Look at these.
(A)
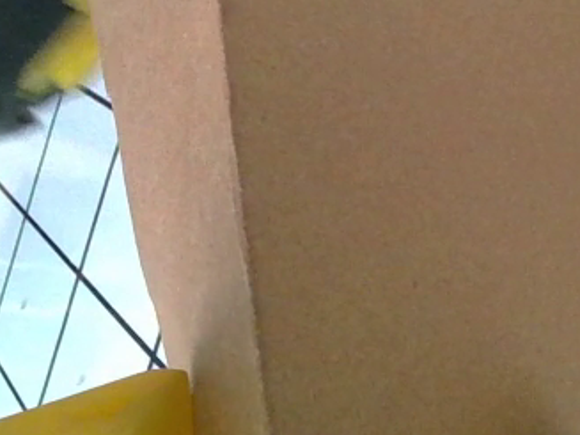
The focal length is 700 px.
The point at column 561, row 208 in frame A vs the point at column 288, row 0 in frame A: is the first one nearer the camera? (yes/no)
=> No.
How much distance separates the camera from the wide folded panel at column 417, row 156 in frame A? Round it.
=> About 10cm.
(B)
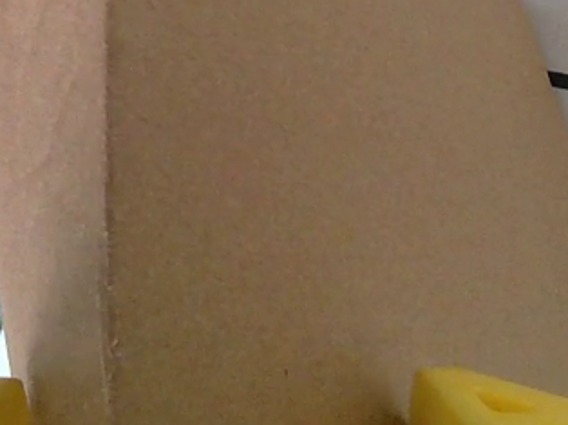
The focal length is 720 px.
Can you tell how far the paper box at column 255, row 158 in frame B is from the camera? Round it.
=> About 8cm.
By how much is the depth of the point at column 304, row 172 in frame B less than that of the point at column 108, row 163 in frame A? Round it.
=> 34cm.
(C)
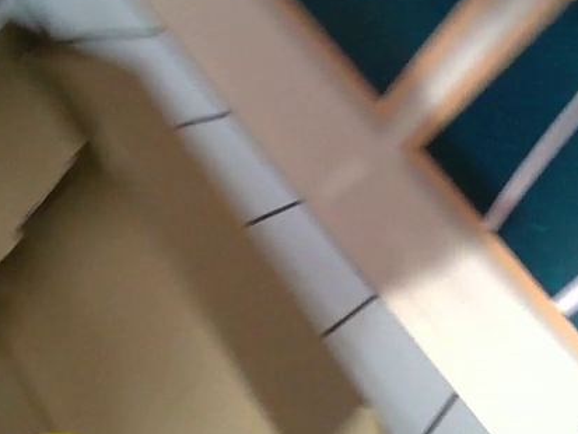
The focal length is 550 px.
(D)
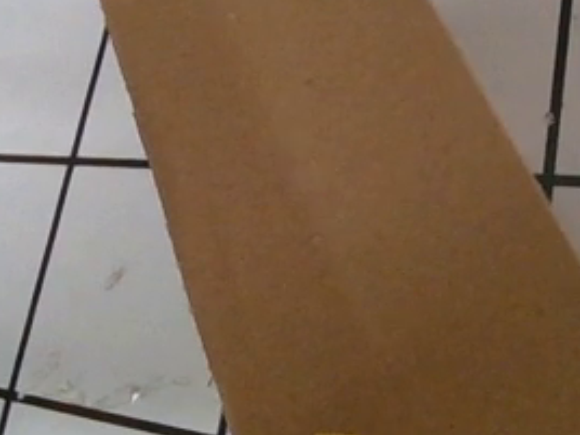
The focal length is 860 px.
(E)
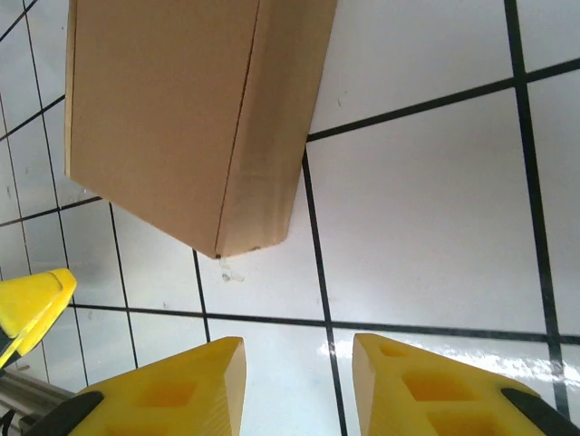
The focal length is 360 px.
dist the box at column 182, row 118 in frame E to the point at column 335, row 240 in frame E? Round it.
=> About 10cm.
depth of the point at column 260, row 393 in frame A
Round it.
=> About 7cm.
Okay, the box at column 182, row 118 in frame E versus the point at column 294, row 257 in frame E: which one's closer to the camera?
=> The box at column 182, row 118 in frame E.
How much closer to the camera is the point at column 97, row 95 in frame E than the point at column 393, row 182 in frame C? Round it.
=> 20cm.
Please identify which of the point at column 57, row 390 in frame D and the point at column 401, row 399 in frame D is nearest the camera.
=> The point at column 401, row 399 in frame D.
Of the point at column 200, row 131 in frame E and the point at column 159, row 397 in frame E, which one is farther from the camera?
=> The point at column 200, row 131 in frame E.
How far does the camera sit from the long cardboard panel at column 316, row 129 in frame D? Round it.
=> About 12cm.
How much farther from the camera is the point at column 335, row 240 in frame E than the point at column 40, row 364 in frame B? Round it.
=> 11cm.
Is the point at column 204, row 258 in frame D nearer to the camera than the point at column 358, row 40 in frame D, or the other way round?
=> The point at column 204, row 258 in frame D.
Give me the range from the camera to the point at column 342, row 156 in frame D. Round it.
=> About 12cm.
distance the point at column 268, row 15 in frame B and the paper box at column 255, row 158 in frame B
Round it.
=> About 2cm.
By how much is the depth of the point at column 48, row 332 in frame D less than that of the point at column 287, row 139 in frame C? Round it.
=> 11cm.
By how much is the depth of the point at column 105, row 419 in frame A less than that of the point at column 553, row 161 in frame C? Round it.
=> 25cm.
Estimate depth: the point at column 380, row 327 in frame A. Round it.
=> About 8cm.
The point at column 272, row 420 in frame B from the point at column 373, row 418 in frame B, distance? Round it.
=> About 2cm.
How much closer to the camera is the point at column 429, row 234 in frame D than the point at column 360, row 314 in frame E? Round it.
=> 7cm.
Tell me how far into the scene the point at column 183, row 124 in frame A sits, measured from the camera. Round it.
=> About 9cm.
